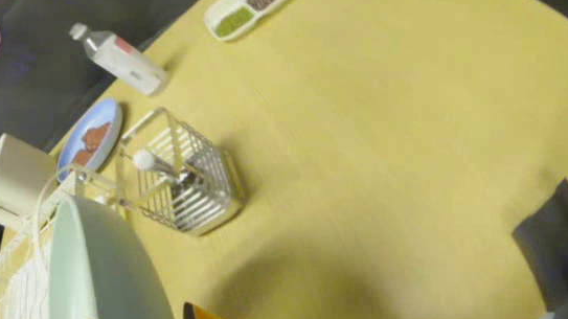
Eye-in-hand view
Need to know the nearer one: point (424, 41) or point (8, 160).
Point (424, 41).
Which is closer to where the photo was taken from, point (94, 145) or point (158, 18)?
Point (94, 145).
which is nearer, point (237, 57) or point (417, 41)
Point (417, 41).
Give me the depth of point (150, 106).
About 21.3 in.
